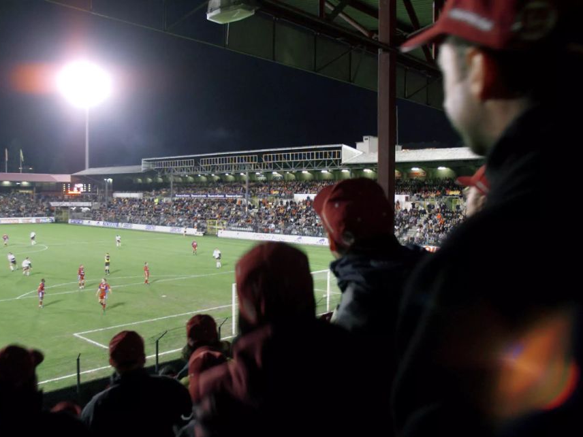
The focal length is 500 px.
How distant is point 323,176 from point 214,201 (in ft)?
60.2

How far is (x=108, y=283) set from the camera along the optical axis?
29.0m

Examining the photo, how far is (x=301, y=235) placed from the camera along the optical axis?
163ft

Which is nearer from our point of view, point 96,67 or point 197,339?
point 197,339

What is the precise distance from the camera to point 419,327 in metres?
0.76

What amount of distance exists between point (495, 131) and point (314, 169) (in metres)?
56.3

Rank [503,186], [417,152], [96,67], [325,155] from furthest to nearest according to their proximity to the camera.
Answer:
1. [96,67]
2. [325,155]
3. [417,152]
4. [503,186]

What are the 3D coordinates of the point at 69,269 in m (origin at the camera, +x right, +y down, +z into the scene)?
(-14.75, 3.38, 33.74)

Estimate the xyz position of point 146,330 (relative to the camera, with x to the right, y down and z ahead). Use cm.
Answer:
(-553, 426, 1924)

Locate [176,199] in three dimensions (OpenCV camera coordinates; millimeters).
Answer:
(-17587, -2868, 77545)

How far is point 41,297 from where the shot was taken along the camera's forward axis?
22387 millimetres

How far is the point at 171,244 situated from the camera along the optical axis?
48.8m

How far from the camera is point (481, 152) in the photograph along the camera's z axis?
38.9 inches

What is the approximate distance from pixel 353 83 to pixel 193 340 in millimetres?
8137

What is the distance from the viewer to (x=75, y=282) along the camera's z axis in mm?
29119

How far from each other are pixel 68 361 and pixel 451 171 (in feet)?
141

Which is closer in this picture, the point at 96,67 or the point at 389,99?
the point at 389,99

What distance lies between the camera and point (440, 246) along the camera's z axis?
0.76m

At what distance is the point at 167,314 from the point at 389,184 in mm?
16213

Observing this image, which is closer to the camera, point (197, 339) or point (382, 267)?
point (382, 267)

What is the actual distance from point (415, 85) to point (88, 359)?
12.6 m

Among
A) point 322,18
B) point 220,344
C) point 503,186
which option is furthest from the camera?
point 322,18

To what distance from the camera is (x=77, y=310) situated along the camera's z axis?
73.8 ft
